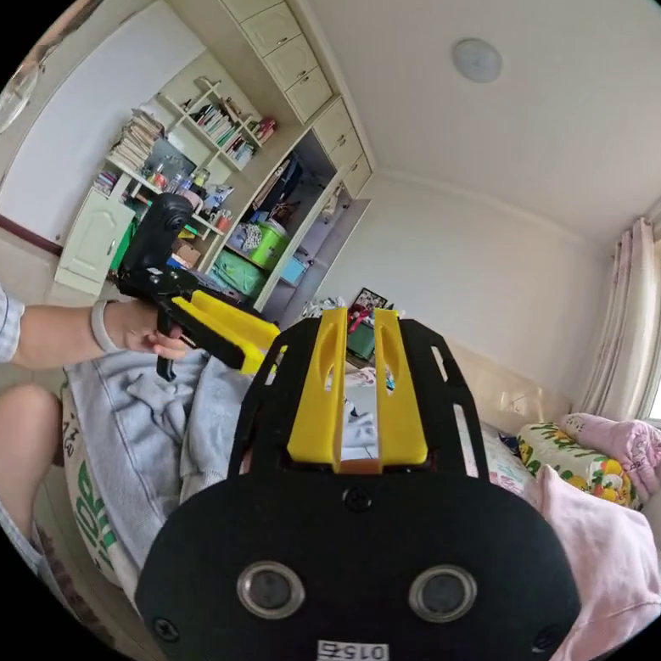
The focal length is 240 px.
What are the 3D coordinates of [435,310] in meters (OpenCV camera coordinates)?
(1.172, -0.210, 2.501)

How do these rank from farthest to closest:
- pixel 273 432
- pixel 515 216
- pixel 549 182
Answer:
pixel 515 216, pixel 549 182, pixel 273 432

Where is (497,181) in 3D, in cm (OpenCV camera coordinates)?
(197.1, -178.4, 206.3)

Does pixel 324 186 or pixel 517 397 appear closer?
pixel 517 397

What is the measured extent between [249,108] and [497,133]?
8.748ft

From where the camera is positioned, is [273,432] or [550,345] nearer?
[273,432]

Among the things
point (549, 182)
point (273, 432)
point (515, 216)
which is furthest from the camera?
point (515, 216)

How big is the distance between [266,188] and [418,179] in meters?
2.132

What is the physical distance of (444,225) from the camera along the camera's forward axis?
2589 mm

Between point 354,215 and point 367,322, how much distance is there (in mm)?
1599

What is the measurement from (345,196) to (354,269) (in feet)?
3.663

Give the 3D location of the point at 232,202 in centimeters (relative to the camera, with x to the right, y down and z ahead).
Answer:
(-103.8, -128.5, 216.0)

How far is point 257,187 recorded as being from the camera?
208.7 centimetres

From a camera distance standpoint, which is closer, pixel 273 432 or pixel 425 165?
pixel 273 432

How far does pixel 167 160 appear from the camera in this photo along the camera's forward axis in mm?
1505

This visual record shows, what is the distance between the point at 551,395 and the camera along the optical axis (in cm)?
186.5

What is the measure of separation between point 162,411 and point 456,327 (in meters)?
2.647

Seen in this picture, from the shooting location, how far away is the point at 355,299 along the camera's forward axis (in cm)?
284.5

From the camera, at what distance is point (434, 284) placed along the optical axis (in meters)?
2.542

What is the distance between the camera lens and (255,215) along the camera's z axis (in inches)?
91.28

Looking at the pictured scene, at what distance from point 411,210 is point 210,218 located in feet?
7.891

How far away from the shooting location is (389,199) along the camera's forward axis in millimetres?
2916

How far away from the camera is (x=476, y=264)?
2386 mm
